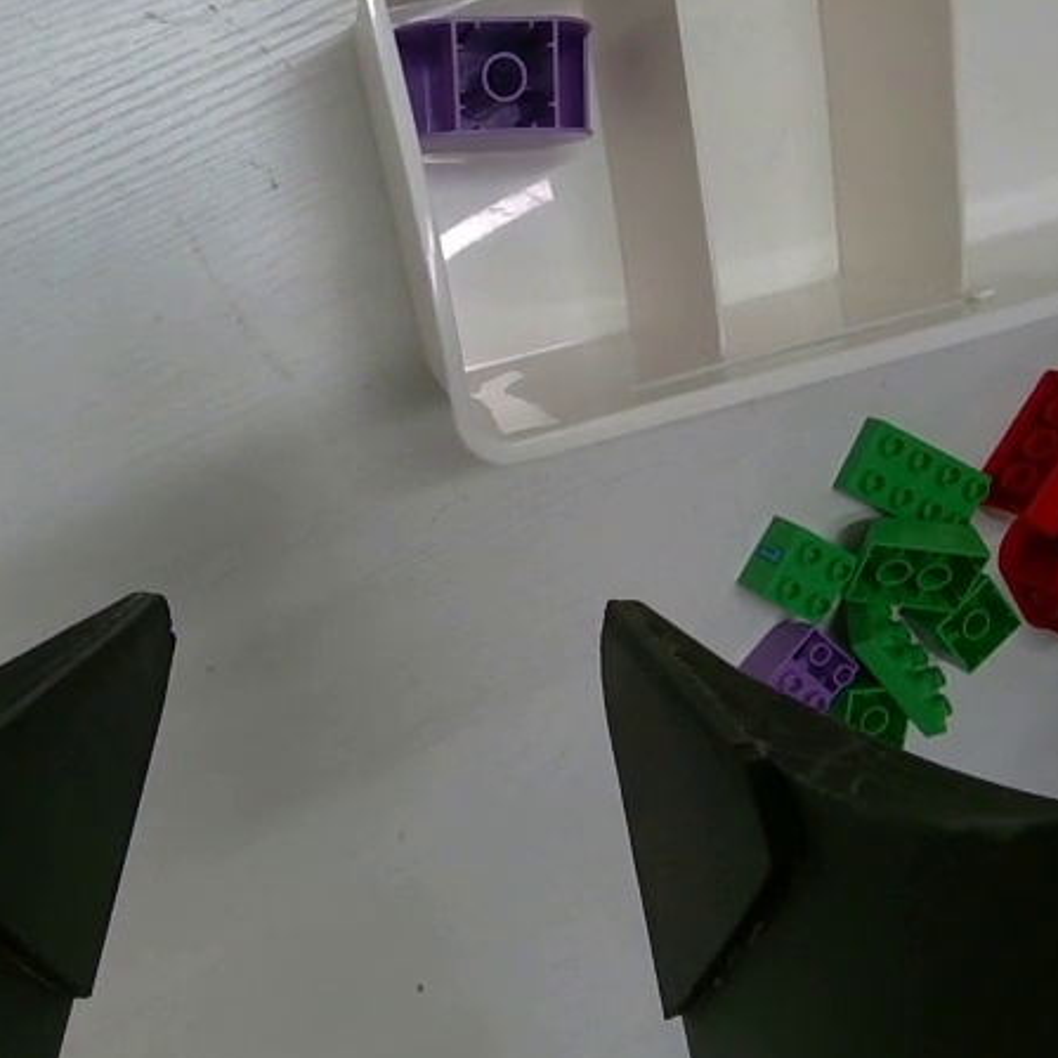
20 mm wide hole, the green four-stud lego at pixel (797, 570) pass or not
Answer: No.
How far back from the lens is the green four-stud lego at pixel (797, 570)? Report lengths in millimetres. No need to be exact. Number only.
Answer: 362
